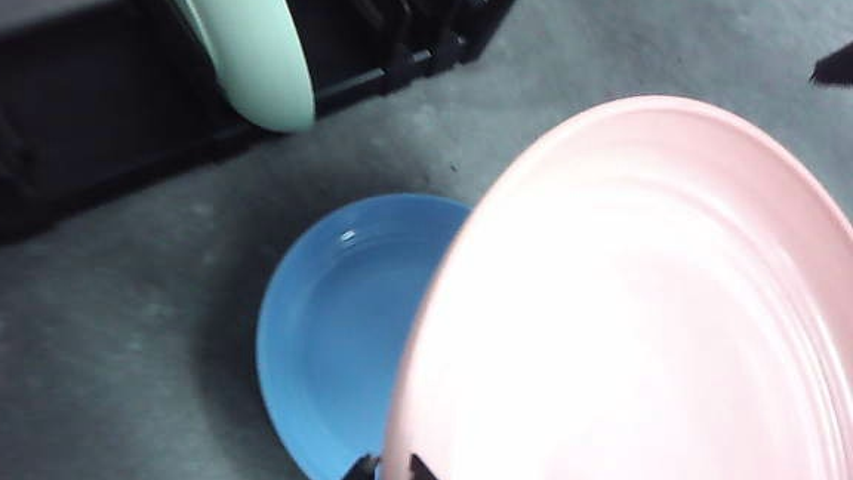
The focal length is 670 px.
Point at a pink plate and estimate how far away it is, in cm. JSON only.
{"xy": [627, 393], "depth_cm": 19.6}
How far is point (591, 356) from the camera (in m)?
0.185
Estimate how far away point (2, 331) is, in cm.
34.3
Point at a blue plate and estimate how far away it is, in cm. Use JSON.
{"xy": [344, 294], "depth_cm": 40.0}
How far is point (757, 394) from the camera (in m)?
0.224
